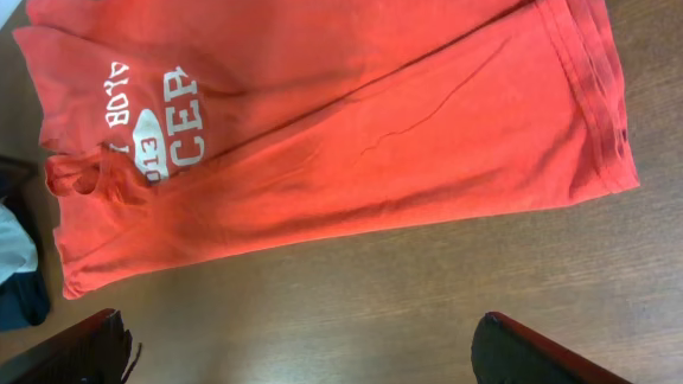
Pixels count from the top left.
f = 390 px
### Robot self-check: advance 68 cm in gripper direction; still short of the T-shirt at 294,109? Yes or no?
No

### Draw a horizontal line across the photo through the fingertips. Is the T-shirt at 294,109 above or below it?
Above

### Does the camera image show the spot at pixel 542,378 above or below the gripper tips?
Below

